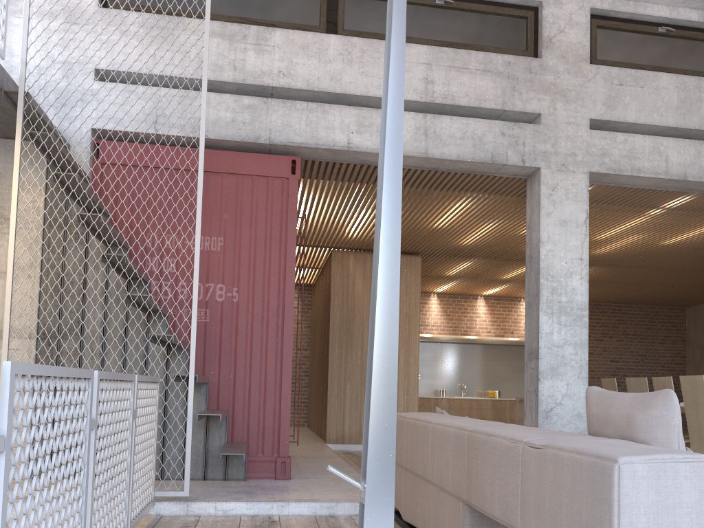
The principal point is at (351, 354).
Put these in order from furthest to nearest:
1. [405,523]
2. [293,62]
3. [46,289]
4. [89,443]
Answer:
[293,62] > [46,289] > [405,523] > [89,443]

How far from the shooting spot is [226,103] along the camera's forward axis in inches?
222

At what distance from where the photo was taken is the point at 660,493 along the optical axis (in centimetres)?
172

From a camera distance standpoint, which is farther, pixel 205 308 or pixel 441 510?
pixel 205 308

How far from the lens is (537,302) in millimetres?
6054

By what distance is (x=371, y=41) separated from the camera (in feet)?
19.3

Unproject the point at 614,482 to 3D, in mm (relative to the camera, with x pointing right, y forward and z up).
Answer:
(745, 1708, -361)

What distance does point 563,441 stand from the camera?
7.01 feet

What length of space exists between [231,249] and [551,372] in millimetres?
3347

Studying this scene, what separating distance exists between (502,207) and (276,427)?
4.05 m

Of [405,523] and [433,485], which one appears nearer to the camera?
[433,485]

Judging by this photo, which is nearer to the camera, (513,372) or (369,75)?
(369,75)

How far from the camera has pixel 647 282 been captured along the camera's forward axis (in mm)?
12020

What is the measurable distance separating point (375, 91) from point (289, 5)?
3.94ft

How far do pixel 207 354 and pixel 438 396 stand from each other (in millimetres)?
8595

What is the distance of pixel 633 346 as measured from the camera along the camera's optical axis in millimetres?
14737

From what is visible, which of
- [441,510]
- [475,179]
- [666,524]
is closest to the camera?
[666,524]

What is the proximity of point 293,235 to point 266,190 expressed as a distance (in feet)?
1.66

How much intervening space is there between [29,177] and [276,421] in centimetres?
309

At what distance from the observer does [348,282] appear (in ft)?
31.8

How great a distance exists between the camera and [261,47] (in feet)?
18.8

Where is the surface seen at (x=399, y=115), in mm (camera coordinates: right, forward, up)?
(150, 1893, 753)

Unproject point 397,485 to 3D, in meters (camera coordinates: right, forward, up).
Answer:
(0.33, 4.40, -0.95)
